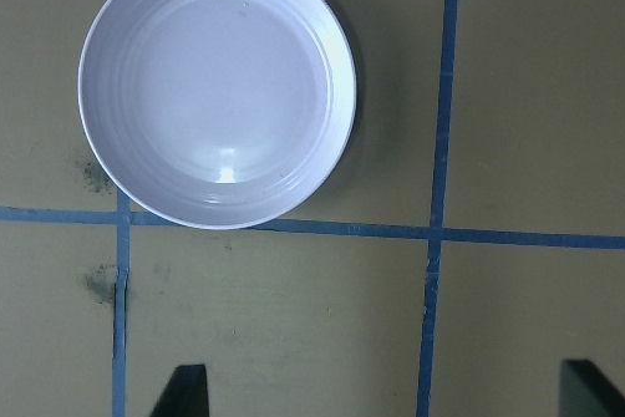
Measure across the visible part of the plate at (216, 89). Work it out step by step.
Actual size ≈ 19.8 cm
Edge pixels: (79, 88), (355, 88)
Size in pixels = 355 - 79 = 276 px
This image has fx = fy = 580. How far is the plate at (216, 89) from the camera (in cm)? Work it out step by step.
Distance = focal length · actual size / size in pixels = 580 · 19.8 / 276 = 41.6 cm
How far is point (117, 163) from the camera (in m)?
0.420
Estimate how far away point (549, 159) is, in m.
0.436
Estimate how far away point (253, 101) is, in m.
0.433
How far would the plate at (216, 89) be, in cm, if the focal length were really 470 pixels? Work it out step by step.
Distance = focal length · actual size / size in pixels = 470 · 19.8 / 276 = 33.7 cm
